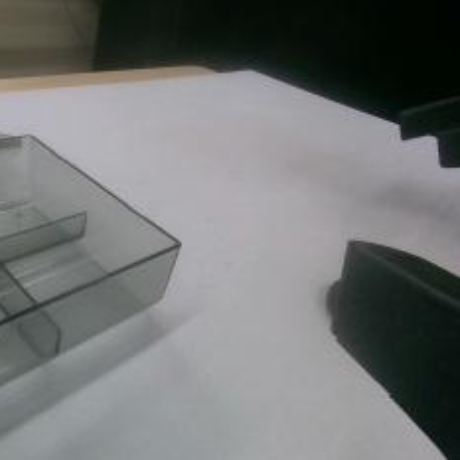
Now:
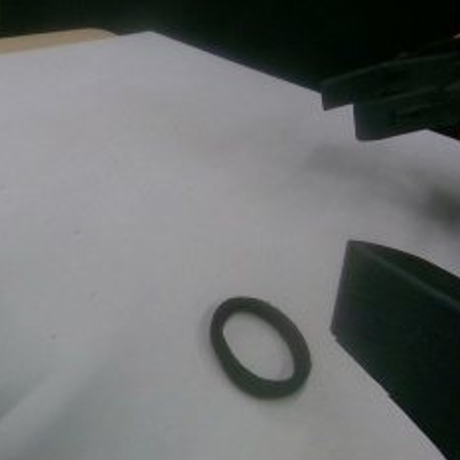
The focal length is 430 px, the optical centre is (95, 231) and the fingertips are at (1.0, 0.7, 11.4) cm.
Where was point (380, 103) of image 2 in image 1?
out of view
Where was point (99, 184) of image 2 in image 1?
[220, 188]
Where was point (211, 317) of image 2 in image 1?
[326, 291]
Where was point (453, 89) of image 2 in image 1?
out of view
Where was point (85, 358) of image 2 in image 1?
[228, 304]
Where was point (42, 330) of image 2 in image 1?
[191, 282]
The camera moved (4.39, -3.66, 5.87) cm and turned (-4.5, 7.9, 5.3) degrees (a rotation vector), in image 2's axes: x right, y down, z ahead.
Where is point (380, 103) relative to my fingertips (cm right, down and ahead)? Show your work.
Same point in image 1: out of view, so can't triangulate
Estimated depth ≈ 24.6 cm
Right of the camera ≈ 16.5 cm
Down from the camera ≈ -7.4 cm
From the fingertips = (right, down, depth) − fingertips = (16.5, -7.4, 24.6) − (1.0, 0.7, 11.4) = (15.5, -8.1, 13.2) cm
Between the fingers? no
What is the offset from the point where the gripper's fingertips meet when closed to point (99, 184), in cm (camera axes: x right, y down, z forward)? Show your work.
Same point in image 1: (220, 188)
Lens distortion: small
Corrected for the turn = (220, 188) rotated by (4.5, -7.9, -5.3) degrees = (153, 147)
Shift in x = 153 − 99 = 54 px
Pixels from centre = 153 − 95 = 58 px
Depth = (focal length × move right − pixels from centre × move ahead) / shift = (430 × 4.39 − 58 × 5.87) / 54 = (1887.7 − 340.46) / 54 = 1547.24 / 54 = 28.7 cm
Right of the camera = (x − centre x) × depth / focal length = (99 − 95) × 28.7 / 430 = 0.3 cm
Down from the camera = (y − centre y) × depth / focal length = (184 − 231) × 28.7 / 430 = -3.1 cm
From the fingertips = (right, down, depth) − fingertips = (0.3, -3.1, 28.7) − (1.0, 0.7, 11.4) = (-0.7, -3.8, 17.3) cm
Between the fingers? no
